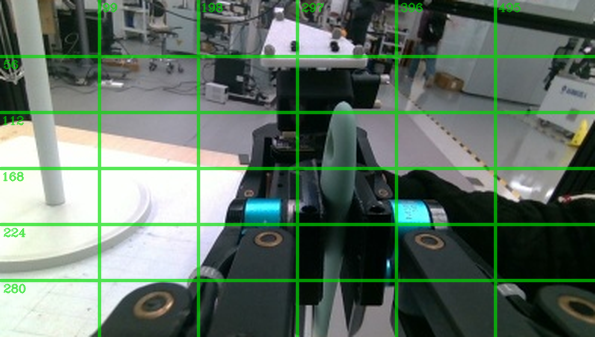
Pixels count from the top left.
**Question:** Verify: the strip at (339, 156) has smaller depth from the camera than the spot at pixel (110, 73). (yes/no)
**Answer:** Yes

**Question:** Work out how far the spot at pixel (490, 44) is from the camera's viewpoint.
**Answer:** 431.6 cm

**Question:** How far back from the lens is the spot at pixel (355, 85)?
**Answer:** 17.9 cm

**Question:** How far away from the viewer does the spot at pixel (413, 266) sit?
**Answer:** 6.7 cm

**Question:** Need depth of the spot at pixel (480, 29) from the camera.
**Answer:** 428.7 cm

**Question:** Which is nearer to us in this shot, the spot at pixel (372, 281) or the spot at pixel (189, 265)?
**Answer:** The spot at pixel (372, 281)

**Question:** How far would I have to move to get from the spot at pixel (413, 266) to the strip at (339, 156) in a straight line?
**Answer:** 3.4 cm

